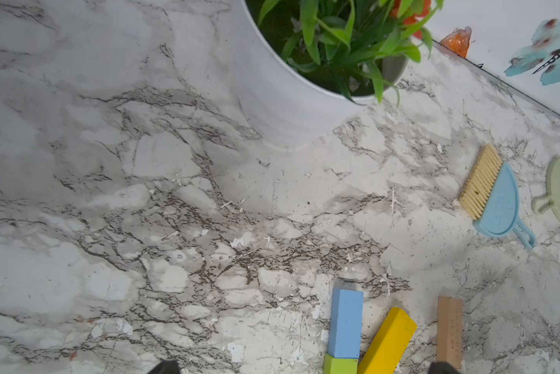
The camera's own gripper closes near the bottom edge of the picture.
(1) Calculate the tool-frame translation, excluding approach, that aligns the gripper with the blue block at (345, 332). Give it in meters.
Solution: Right by 0.043 meters; down by 0.114 meters.
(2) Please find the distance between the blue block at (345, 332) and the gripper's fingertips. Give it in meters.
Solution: 0.171 meters.
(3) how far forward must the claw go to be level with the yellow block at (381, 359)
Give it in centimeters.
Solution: 11.6 centimeters.
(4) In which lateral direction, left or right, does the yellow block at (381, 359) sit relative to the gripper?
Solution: Right.
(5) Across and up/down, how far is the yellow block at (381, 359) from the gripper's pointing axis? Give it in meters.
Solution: Right by 0.081 meters; down by 0.146 meters.
